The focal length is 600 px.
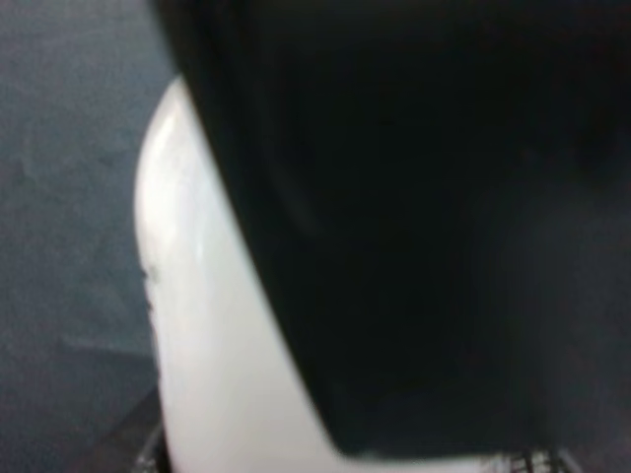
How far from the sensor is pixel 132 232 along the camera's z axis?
1.112 ft

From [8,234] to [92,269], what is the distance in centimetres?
4.9

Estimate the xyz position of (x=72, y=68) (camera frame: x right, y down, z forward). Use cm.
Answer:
(-15.3, -10.5, 37.8)

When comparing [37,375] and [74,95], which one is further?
[74,95]

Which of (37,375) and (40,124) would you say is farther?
(40,124)

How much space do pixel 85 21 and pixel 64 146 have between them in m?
0.10

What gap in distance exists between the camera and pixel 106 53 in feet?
1.26

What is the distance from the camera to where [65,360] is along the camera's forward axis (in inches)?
11.98

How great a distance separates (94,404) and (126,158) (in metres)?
0.14

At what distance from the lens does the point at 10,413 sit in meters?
0.29

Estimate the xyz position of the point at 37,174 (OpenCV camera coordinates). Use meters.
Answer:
(-0.159, -0.036, 0.345)

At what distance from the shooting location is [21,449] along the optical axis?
28.3 centimetres

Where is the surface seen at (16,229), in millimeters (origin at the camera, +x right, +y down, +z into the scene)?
(-164, -5, 329)

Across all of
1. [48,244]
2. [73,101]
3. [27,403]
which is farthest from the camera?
[73,101]

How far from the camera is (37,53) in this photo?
379 millimetres

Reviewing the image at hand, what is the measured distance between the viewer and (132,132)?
0.36 m

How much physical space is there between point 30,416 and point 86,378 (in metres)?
0.03

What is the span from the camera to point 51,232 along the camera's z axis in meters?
0.33

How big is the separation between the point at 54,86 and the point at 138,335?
168 mm

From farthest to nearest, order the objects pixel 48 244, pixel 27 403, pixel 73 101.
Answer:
1. pixel 73 101
2. pixel 48 244
3. pixel 27 403

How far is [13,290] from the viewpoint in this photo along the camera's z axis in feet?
1.03

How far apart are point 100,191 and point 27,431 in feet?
0.43

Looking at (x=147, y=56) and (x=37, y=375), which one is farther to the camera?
(x=147, y=56)
